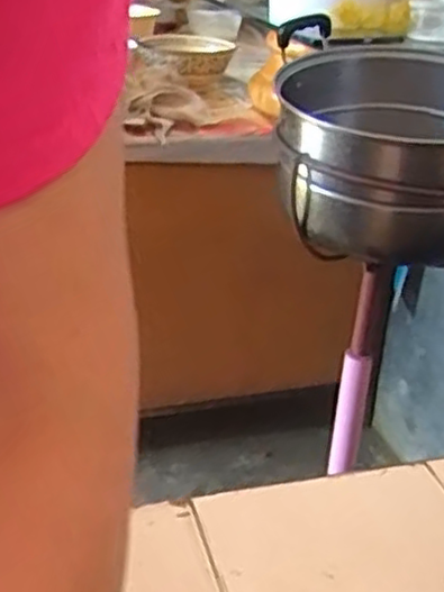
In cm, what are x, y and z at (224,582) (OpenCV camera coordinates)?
(0.1, 14.3, 40.1)

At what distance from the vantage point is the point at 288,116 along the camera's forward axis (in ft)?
2.990

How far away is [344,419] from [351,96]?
46.3cm

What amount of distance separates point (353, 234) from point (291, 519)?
532 millimetres

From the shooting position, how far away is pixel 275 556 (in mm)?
418

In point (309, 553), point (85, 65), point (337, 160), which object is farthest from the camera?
point (337, 160)

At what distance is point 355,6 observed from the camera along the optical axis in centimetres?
129.7

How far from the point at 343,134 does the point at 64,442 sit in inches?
26.45

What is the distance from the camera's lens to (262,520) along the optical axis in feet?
1.438

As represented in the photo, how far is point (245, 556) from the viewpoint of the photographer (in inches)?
16.39

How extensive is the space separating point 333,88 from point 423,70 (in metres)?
0.131

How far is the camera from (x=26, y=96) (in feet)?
0.725

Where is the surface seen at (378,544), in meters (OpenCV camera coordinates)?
(0.084, 0.133, 0.427)

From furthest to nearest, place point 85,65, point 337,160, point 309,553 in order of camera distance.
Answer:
point 337,160 > point 309,553 > point 85,65

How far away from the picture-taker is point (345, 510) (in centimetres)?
44.9

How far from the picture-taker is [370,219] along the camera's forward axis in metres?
0.908

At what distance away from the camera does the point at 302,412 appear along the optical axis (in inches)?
60.67

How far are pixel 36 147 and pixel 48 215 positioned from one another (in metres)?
0.023

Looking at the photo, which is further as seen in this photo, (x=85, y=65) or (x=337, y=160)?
(x=337, y=160)

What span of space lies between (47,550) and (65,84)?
139 millimetres

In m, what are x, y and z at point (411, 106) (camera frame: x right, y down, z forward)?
(0.256, -0.257, 1.051)

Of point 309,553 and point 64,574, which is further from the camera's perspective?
point 309,553
